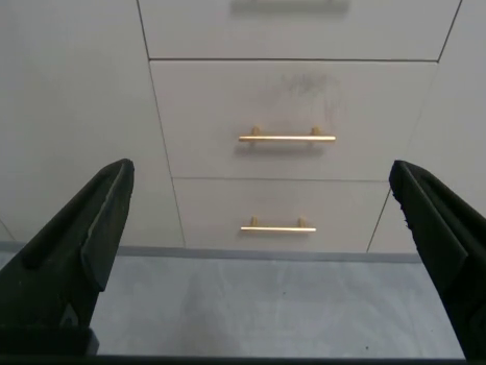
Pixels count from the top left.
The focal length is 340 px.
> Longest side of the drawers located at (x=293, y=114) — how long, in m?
0.393 m
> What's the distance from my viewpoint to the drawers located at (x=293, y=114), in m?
0.530 m
